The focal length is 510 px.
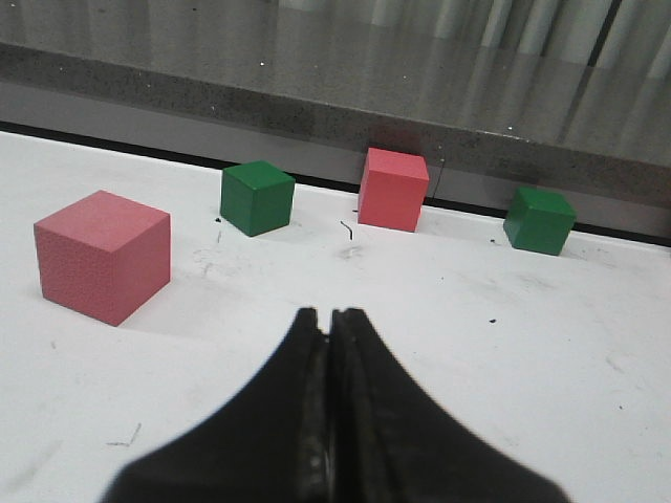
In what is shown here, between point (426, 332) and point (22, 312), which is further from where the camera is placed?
point (426, 332)

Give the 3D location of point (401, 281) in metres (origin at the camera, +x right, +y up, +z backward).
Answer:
(0.056, -0.046, -0.444)

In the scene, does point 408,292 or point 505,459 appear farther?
point 408,292

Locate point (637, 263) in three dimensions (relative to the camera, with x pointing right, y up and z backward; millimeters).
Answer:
(318, -37, -546)

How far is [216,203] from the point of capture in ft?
1.656

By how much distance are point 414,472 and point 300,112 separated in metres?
0.504

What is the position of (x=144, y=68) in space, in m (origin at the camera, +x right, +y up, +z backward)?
(-0.196, 0.163, -0.528)

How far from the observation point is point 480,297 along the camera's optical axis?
44.4 centimetres

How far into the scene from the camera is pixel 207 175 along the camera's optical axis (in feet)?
1.817

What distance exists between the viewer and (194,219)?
473 mm

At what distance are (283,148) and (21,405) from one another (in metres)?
0.356

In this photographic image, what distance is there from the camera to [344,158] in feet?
1.852

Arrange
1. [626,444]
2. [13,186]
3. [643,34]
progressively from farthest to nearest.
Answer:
[643,34]
[13,186]
[626,444]

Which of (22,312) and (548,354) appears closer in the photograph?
(22,312)

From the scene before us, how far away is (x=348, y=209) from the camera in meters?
0.544

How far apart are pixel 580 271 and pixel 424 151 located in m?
0.198

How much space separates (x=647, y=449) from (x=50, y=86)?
24.10 inches

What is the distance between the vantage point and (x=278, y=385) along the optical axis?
84 millimetres

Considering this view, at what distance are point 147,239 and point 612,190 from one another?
482mm

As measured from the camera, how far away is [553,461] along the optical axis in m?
0.306

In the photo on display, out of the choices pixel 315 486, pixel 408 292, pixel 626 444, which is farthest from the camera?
pixel 408 292

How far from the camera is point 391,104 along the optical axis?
1.882 feet

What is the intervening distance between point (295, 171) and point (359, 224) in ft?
0.362
